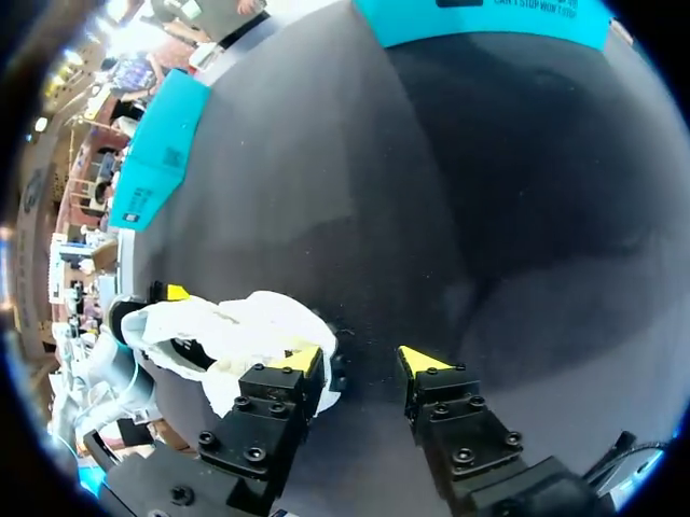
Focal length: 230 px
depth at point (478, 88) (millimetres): 134
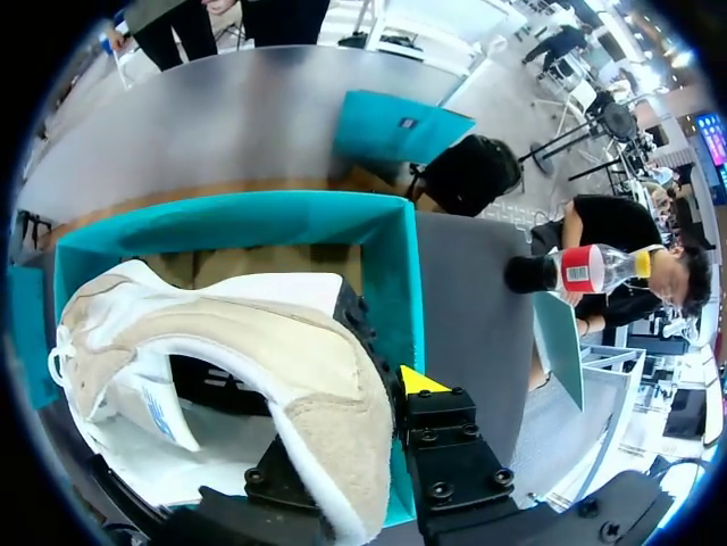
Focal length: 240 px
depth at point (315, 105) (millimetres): 527
